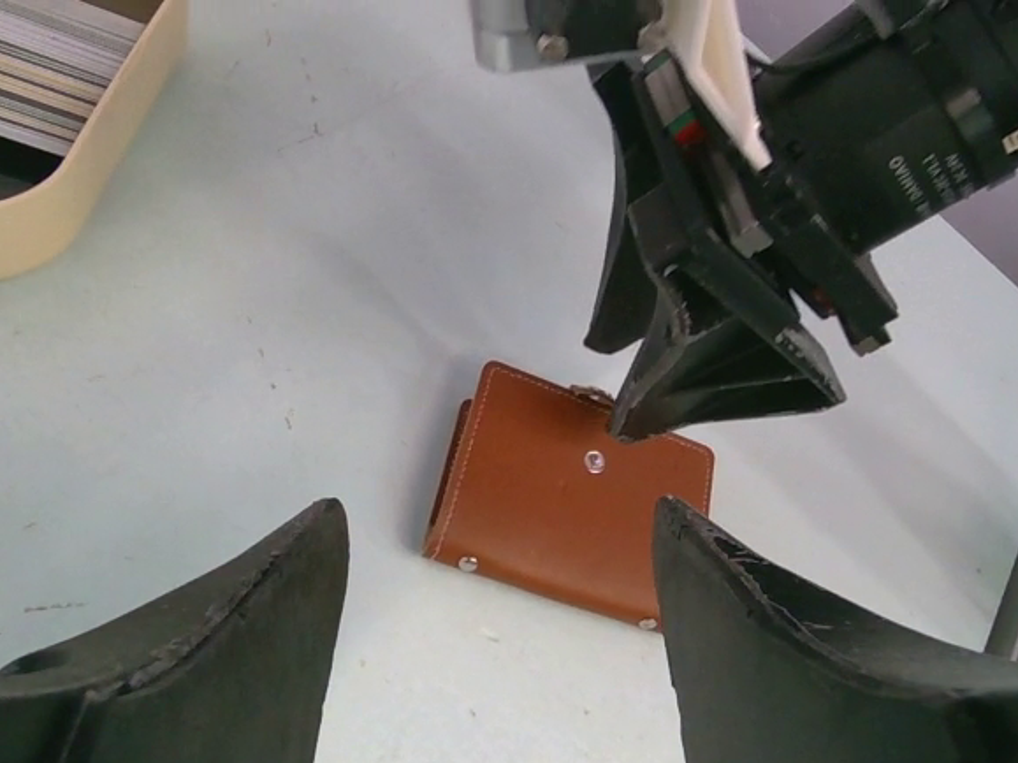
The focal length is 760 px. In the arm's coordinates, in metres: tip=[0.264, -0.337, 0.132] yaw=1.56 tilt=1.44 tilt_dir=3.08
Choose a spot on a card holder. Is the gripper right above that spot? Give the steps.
Card holder: at (551, 491)
Where the gripper would land: (364, 664)
Offset right in the image ≈ 0.059 m
Offset up in the image ≈ 0.065 m
Image right, in the arm's axes = (cos(yaw), sin(yaw)) = (cos(1.56), sin(1.56)) = (0.011, 1.000)
Image up, in the arm's axes = (-sin(yaw), cos(yaw)) = (-1.000, 0.011)
Move = offset right × image right + offset up × image up = 0.059 × (0.011, 1.000) + 0.065 × (-1.000, 0.011) = (-0.064, 0.060) m
New position = tip + move = (0.264, -0.337) + (-0.064, 0.060) = (0.200, -0.277) m
Length of the move = √((-0.064)² + 0.060²) = 0.088 m
Lined up (within 0.02 m)? 0.088 ≥ 0.02, so no
